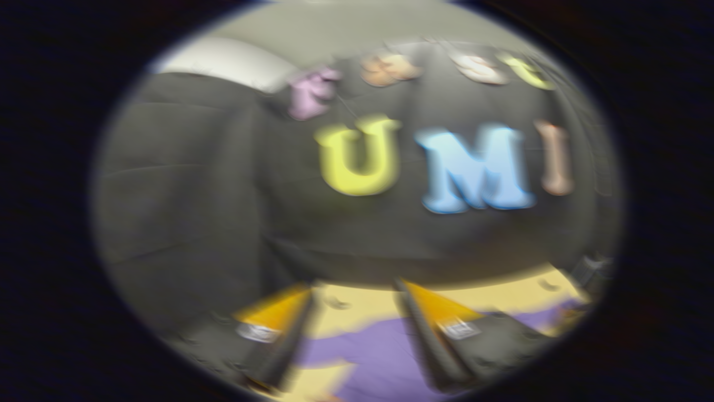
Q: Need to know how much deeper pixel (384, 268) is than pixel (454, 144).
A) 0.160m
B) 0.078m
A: A
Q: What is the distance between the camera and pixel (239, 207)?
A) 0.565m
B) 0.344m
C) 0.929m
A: C
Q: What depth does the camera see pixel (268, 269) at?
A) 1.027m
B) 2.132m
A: A
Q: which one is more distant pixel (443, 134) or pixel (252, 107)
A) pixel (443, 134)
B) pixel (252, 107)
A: B
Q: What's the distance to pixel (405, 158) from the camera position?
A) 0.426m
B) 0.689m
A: B
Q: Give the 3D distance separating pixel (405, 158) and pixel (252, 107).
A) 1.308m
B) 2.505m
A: A
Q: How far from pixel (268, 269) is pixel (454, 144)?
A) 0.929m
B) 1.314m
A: B
